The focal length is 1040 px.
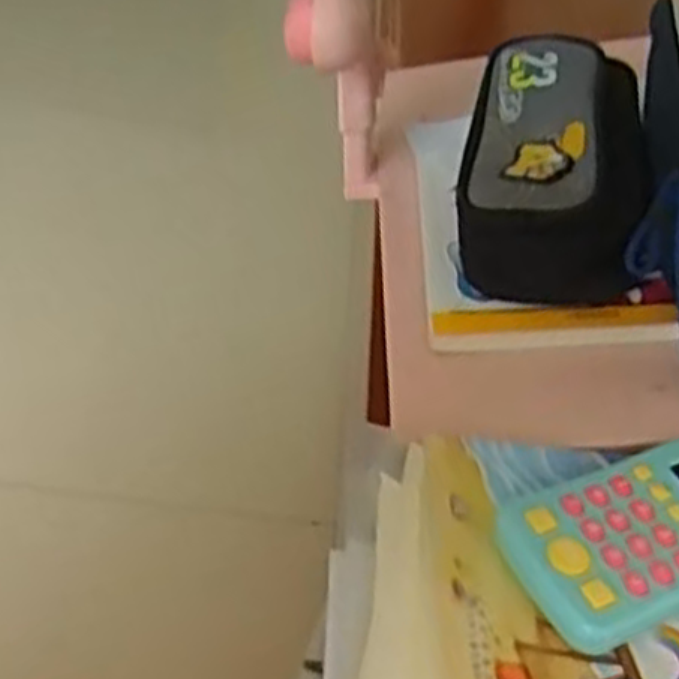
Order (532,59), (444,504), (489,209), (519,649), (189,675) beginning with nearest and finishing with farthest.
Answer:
(519,649) → (444,504) → (489,209) → (532,59) → (189,675)

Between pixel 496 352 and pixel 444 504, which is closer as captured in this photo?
pixel 444 504

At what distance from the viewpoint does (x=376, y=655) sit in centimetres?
40.1

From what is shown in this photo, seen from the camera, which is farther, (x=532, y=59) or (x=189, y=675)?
(x=189, y=675)

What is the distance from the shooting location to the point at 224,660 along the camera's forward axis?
1.02m

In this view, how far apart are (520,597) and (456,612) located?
3.1cm

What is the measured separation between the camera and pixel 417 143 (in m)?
0.73

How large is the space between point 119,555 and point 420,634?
2.217ft

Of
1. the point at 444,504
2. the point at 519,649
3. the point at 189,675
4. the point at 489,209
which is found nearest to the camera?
the point at 519,649

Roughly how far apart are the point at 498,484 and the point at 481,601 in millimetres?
61

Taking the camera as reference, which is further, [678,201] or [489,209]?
[489,209]

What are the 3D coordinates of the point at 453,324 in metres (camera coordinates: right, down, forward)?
(0.061, -0.009, 0.570)

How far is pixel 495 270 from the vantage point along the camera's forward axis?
1.880 feet

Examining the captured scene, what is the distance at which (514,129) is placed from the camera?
0.61 metres

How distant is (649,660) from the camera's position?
42.8 centimetres

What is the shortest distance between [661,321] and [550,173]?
0.10 metres

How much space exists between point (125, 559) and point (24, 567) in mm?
99

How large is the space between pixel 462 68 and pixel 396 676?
0.58m

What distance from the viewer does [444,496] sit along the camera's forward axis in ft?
1.56

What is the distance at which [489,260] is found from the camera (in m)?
0.57

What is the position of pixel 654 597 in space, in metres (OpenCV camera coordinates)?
(0.123, 0.100, 0.426)

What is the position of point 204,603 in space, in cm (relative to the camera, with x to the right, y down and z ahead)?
(-13.2, 25.5, 102.9)

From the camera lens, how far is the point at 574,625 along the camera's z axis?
0.42 meters
